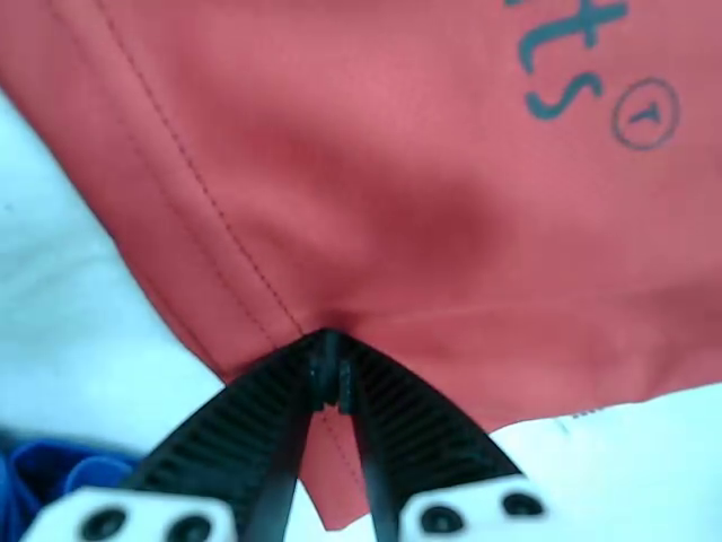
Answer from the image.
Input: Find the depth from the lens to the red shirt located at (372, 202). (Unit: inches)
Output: 4.7 inches
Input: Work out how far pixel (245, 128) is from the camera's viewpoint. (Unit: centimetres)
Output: 10.8 centimetres
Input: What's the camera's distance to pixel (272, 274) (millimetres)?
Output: 123 millimetres
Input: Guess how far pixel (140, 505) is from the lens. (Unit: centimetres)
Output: 7.4 centimetres
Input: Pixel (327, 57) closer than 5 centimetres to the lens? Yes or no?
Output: no
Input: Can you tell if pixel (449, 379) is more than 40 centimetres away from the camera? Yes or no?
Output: no
